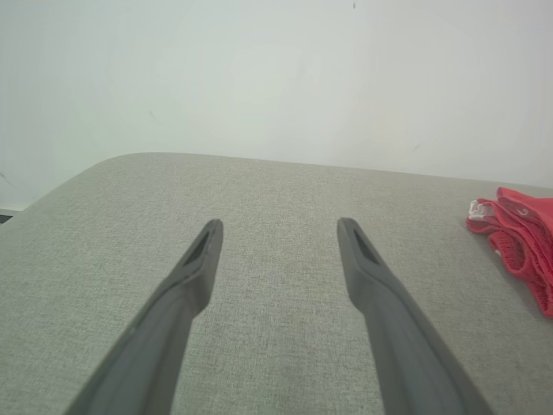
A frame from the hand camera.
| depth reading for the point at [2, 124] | 66.7 cm |
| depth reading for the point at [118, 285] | 22.7 cm |
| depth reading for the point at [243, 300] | 22.0 cm |
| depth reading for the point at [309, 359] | 18.4 cm |
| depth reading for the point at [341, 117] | 60.1 cm |
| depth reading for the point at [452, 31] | 51.1 cm |
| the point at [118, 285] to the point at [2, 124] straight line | 75.4 cm |
